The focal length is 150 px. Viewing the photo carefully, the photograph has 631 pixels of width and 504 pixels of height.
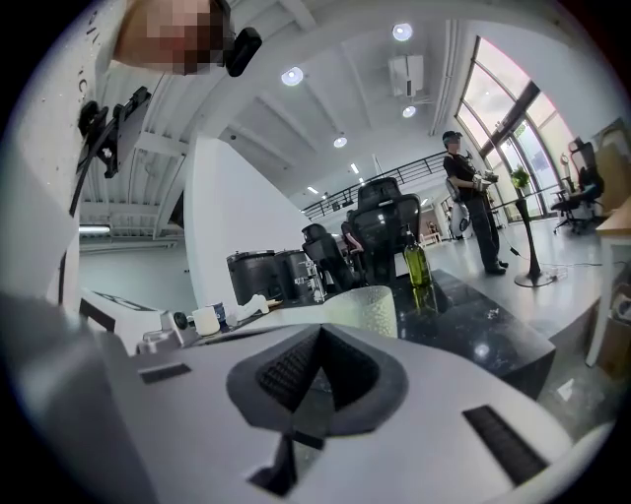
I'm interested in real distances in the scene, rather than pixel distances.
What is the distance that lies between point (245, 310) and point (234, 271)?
87.0 cm

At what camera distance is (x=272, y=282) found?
4.940ft

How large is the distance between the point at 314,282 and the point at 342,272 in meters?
0.813

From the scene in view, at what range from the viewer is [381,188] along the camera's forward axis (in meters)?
0.879

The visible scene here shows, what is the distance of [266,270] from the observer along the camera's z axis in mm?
1476

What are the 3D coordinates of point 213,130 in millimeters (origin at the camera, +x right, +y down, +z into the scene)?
(-1073, -1232, 1093)

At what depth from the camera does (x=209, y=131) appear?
1.077 metres

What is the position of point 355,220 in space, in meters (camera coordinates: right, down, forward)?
(0.251, -0.200, 0.965)

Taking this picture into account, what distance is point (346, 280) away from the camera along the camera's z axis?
4.605ft

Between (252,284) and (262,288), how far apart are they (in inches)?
4.67

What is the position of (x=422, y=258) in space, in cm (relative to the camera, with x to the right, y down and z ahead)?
(29.1, 2.4, 36.5)

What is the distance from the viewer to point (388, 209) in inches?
34.99

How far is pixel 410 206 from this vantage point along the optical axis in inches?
33.69

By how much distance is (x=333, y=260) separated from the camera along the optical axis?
4.548ft

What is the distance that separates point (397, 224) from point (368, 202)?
0.823 feet

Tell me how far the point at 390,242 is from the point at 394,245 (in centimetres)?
3.5

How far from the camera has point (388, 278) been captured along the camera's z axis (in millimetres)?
1007
